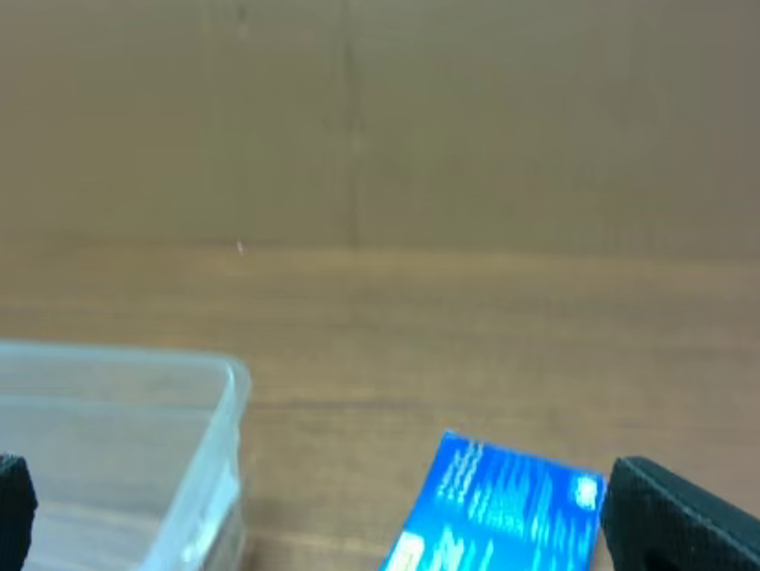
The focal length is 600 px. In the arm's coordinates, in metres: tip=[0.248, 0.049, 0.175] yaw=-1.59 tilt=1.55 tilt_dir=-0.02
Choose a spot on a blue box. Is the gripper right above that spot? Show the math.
Blue box: at (494, 547)
Going straight down, the gripper lands: below the picture
Error right in the picture ≈ 0.072 m
Error up in the picture ≈ 0.115 m
Picture right, in the arm's axes = (cos(yaw), sin(yaw)) = (cos(-1.59), sin(-1.59)) = (-0.019, -1.000)
Picture up, in the arm's axes = (-sin(yaw), cos(yaw)) = (1.000, -0.019)
Move = error right × picture right + error up × picture up = 0.072 × (-0.019, -1.000) + 0.115 × (1.000, -0.019) = (0.114, -0.074) m
Target = tip + move = (0.248, 0.049) + (0.114, -0.074) = (0.362, -0.025) m
Length of the move = √(0.114² + (-0.074)²) = 0.136 m
Lined up (within 0.02 m)? 0.136 ≥ 0.02, so no
